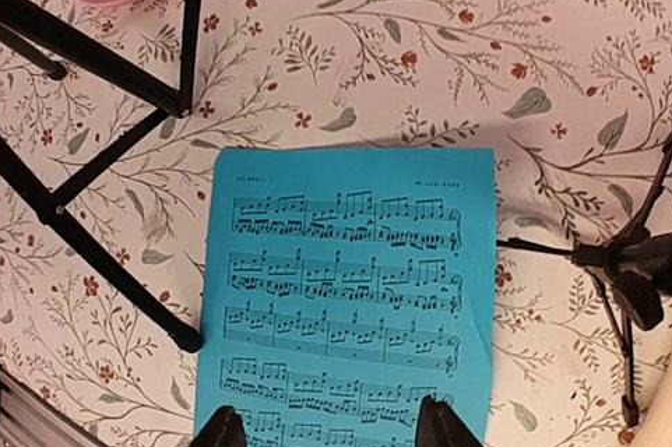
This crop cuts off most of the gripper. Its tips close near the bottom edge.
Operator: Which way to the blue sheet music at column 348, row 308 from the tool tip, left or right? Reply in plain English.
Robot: My answer: right.
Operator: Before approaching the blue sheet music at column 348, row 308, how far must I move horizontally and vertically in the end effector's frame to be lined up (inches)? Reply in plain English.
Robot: Move 0.6 in to the right and 4.6 in down.
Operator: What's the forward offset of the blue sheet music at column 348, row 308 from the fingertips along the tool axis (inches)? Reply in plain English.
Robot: Roughly 7.1 in.
